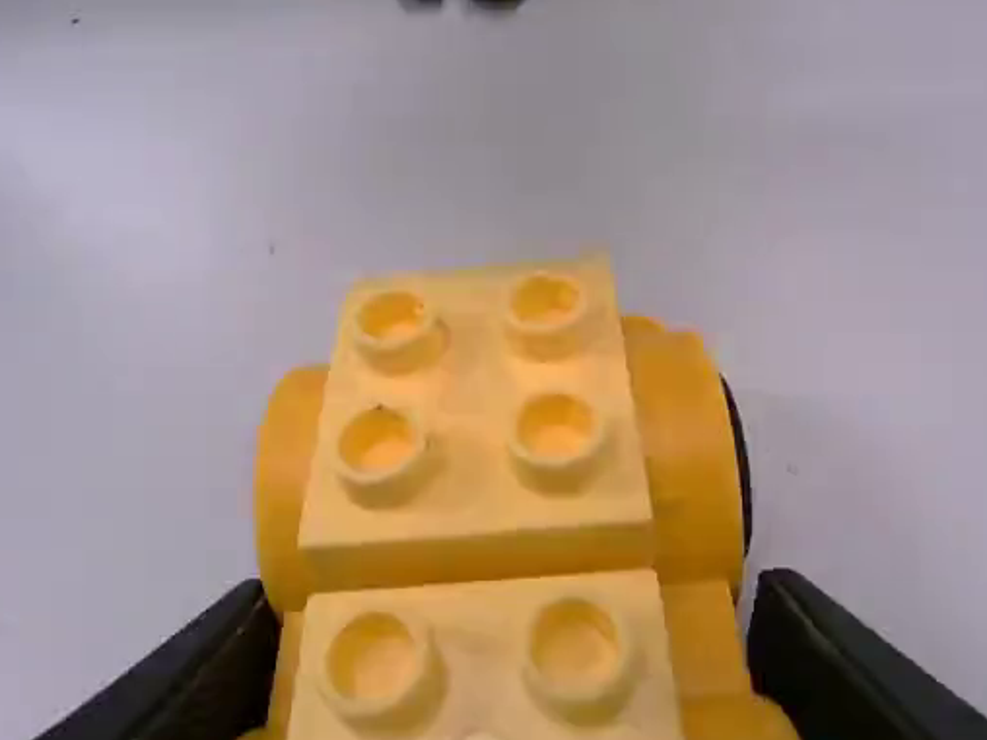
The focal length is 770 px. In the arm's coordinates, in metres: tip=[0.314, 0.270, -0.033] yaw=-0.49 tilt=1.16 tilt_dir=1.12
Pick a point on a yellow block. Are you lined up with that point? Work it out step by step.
Yellow block: at (679, 395)
Spot straight below the gripper: (524, 620)
Error right in the image ≈ 0.020 m
Error up in the image ≈ 0.016 m
Image right, in the arm's axes = (cos(yaw), sin(yaw)) = (cos(-0.49), sin(-0.49)) = (0.882, -0.471)
Image up, in the arm's axes = (-sin(yaw), cos(yaw)) = (0.471, 0.882)
Move = error right × image right + error up × image up = 0.020 × (0.882, -0.471) + 0.016 × (0.471, 0.882) = (0.025, 0.005) m
Target = tip + move = (0.314, 0.270) + (0.025, 0.005) = (0.339, 0.275) m
Length of the move = √(0.025² + 0.005²) = 0.025 m
Lined up (within 0.02 m)? 0.025 ≥ 0.02, so no
